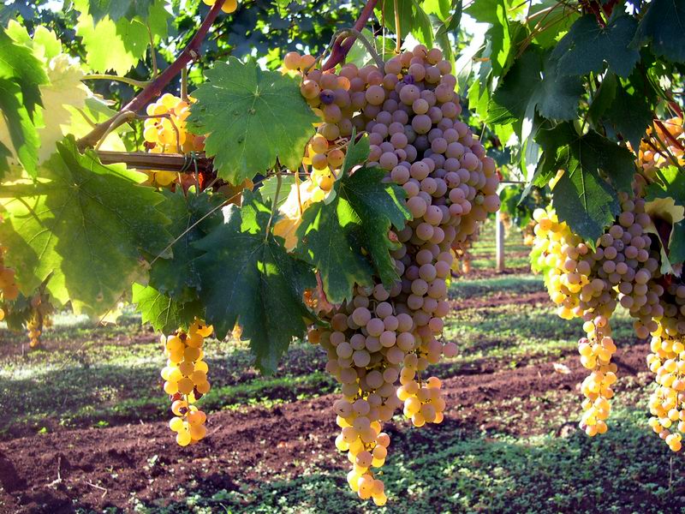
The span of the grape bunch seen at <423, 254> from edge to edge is 151 mm.
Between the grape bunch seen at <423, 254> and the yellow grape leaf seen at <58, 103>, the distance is 351 mm.
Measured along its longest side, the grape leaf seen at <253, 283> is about 153 mm.
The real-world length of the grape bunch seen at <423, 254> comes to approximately 410 mm.
